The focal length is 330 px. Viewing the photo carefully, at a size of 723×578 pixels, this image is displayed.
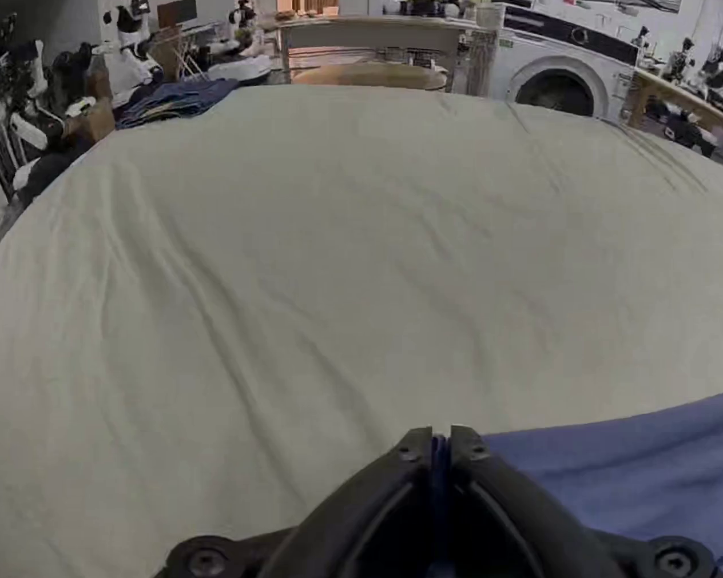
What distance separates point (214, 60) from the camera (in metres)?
2.769

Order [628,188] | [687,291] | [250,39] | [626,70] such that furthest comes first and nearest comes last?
[250,39] > [626,70] > [628,188] > [687,291]

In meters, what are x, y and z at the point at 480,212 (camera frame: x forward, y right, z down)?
(0.326, 0.125, -0.083)

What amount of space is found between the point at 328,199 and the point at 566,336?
0.271 metres

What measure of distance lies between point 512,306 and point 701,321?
0.755 ft

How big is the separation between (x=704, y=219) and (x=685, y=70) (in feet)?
17.231

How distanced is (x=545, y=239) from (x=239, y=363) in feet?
0.993

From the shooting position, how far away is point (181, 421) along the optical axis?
0.617 feet

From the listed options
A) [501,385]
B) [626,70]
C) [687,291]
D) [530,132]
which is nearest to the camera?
[501,385]

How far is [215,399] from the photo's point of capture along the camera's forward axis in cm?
19.8

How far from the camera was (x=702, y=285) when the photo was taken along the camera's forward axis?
239 mm

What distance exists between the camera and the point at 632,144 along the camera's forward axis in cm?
53.5

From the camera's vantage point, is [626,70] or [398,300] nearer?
[398,300]

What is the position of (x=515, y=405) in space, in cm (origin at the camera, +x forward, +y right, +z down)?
(18.6, 9.7, 7.7)

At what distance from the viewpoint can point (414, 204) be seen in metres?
0.337

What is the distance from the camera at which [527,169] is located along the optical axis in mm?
401

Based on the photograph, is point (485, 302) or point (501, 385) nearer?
point (501, 385)

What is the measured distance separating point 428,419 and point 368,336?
72 millimetres

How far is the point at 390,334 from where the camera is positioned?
229 mm

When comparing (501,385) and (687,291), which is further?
(687,291)

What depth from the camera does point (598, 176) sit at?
1.319ft

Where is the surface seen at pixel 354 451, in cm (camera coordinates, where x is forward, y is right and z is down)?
(17.6, -0.7, 9.4)

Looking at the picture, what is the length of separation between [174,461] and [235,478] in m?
0.045
